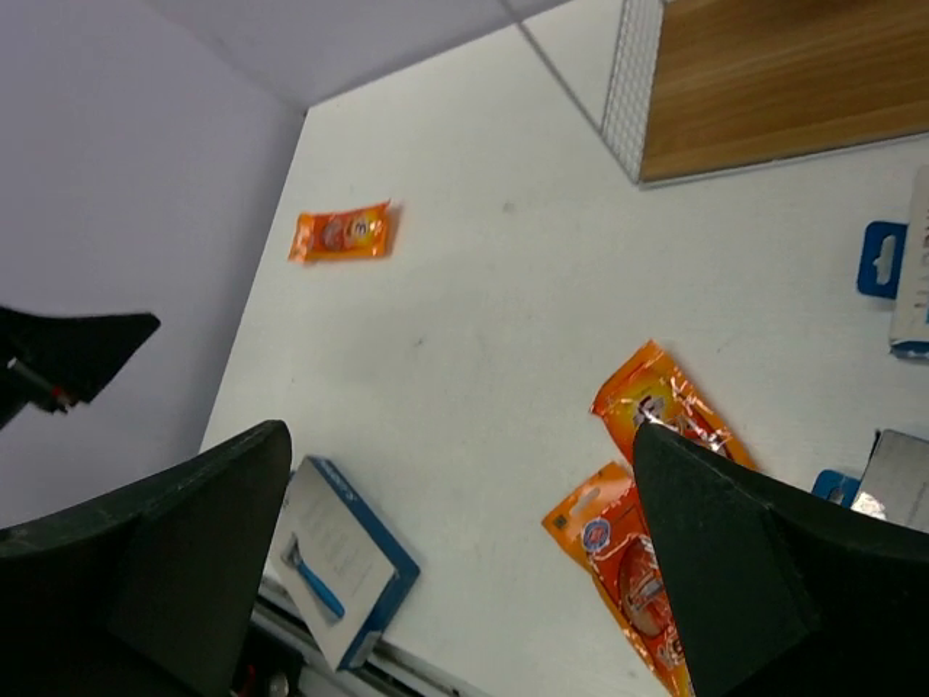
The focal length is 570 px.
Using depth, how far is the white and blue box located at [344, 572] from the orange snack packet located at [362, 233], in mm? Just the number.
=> 400
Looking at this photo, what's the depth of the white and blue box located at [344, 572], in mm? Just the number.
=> 534
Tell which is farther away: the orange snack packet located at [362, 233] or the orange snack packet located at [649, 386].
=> orange snack packet located at [362, 233]
